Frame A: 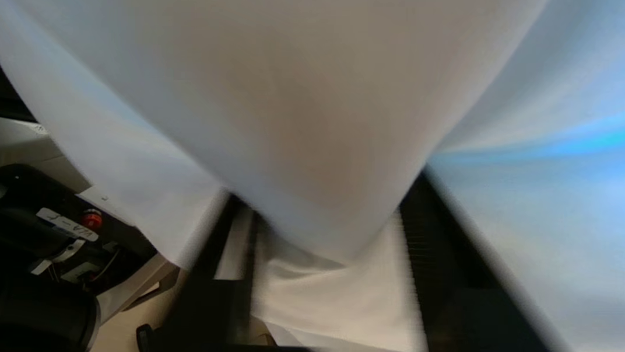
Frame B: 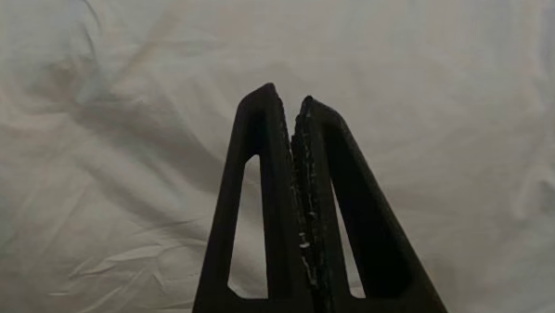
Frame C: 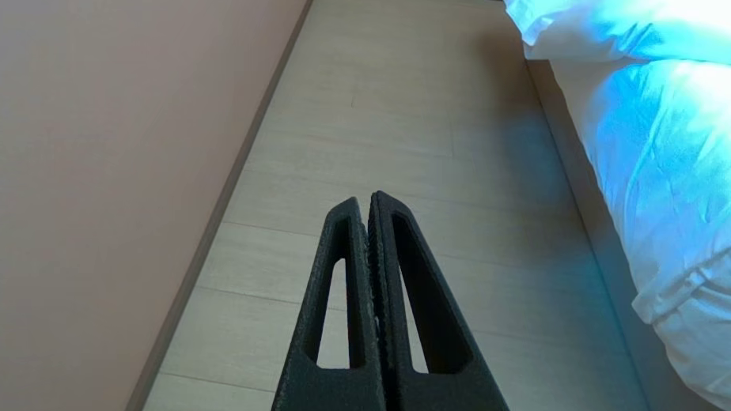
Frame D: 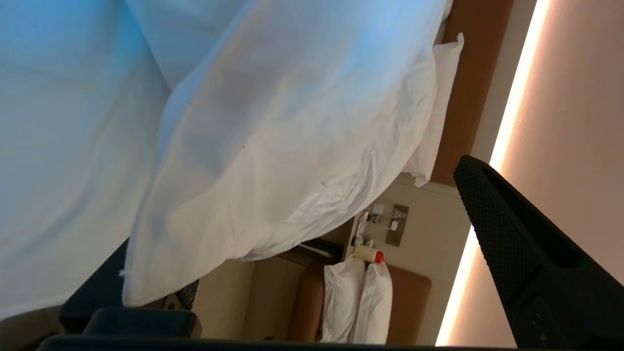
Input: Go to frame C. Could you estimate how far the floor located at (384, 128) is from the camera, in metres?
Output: It's about 1.506 m away.
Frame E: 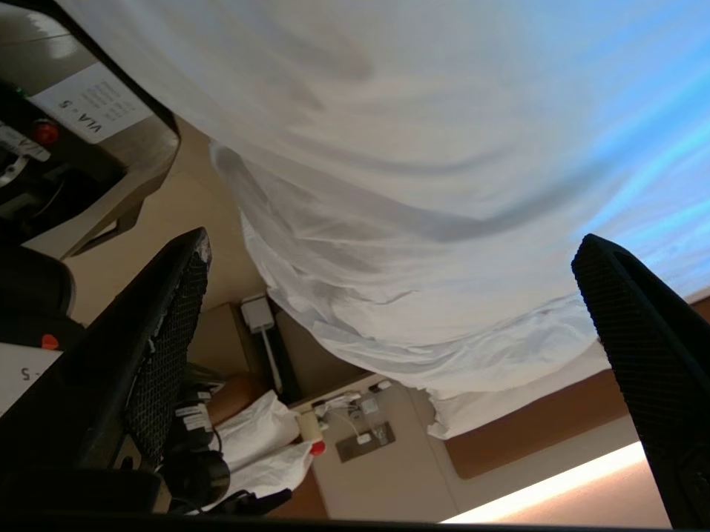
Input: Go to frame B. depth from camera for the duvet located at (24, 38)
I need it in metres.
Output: Estimated at 0.367 m.
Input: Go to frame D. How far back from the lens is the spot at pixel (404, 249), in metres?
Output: It's about 1.729 m away.
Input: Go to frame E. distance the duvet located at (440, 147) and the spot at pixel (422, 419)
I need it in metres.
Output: About 1.738 m, straight-line.
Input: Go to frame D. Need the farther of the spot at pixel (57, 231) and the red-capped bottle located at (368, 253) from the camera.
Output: That's the red-capped bottle located at (368, 253).
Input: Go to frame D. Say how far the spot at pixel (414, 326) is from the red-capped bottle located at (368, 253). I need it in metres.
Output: 0.521 m
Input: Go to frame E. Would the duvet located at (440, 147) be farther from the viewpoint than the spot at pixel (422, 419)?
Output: Nope.
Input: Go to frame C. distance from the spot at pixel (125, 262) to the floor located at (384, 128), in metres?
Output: That's roughly 0.963 m.
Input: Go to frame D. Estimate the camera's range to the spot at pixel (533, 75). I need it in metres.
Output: It's roughly 1.468 m from the lens.
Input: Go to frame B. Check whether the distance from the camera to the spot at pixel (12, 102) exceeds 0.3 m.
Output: Yep.
